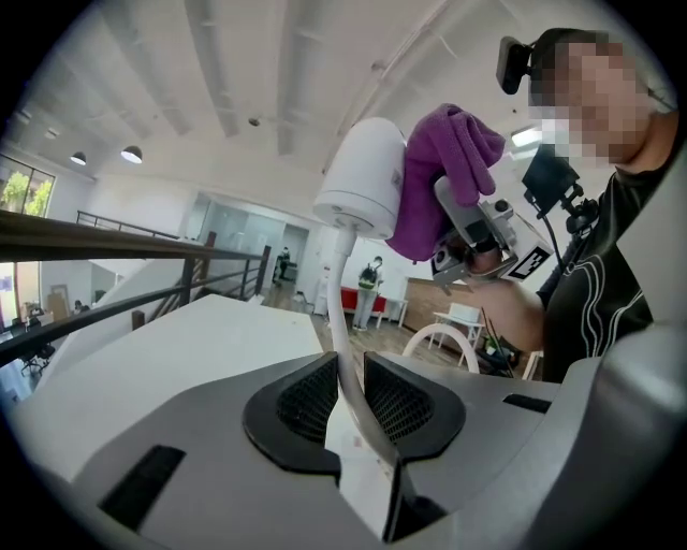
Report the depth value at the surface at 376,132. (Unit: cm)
11.8 centimeters.
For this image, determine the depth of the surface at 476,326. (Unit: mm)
2453 millimeters.
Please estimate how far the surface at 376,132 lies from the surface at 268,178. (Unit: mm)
4749 millimeters.
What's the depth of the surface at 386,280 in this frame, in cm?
475.8 centimeters.
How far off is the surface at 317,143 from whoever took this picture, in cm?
313.3 centimeters.
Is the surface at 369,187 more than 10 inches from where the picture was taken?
No.
